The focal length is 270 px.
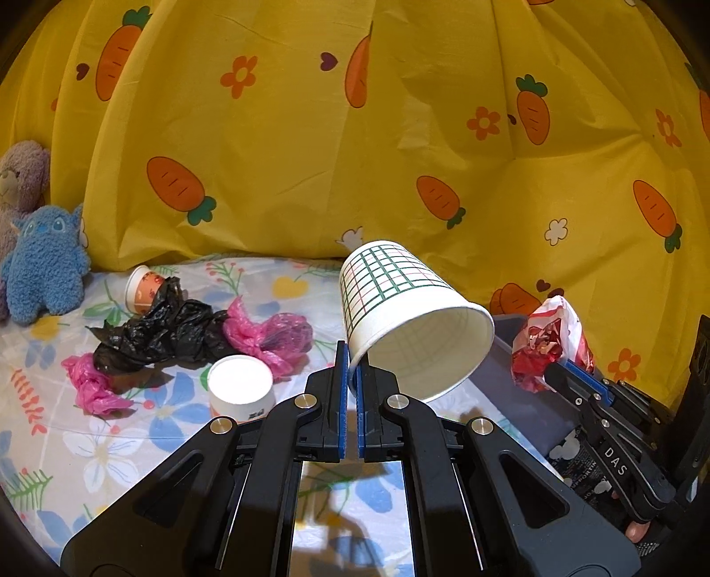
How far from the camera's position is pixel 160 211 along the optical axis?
0.397m

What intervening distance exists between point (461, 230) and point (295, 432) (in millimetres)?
687

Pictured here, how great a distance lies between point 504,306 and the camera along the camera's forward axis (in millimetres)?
604

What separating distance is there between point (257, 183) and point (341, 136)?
15.9 centimetres

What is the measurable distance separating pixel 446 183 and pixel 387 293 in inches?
21.73

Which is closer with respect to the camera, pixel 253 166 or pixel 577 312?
pixel 253 166

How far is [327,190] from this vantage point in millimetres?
421

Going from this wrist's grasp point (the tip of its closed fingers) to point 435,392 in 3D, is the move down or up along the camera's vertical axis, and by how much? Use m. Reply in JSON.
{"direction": "down", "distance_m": 0.025}

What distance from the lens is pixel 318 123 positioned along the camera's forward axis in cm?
35.8

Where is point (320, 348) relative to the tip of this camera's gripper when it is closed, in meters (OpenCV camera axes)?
(-0.043, 0.055, 0.232)

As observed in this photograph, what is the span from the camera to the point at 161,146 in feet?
1.111

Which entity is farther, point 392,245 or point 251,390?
point 251,390

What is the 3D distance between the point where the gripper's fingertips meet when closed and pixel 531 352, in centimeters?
14.2

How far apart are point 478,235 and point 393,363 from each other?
620 mm

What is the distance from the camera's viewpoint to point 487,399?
327 millimetres

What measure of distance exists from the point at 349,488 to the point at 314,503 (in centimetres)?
3.6

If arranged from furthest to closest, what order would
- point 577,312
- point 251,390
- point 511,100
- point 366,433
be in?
point 577,312
point 511,100
point 251,390
point 366,433

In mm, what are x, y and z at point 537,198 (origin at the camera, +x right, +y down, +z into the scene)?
(453, -207, 523)

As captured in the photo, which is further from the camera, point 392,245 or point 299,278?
point 299,278

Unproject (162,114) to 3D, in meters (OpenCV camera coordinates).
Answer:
(-0.320, -0.286, 0.306)

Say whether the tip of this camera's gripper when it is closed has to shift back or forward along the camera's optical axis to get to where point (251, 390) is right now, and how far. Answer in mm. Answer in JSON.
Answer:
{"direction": "forward", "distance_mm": 53}

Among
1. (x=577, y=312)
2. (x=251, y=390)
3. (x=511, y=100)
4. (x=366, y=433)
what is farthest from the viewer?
(x=577, y=312)

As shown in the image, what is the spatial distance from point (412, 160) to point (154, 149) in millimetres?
519

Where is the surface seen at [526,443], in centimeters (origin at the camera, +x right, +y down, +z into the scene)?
(23.5, 21.5, 25.8)

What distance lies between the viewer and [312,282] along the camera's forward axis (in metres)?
0.479

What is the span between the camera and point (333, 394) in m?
0.086

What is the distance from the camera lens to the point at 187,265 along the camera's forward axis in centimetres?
43.3
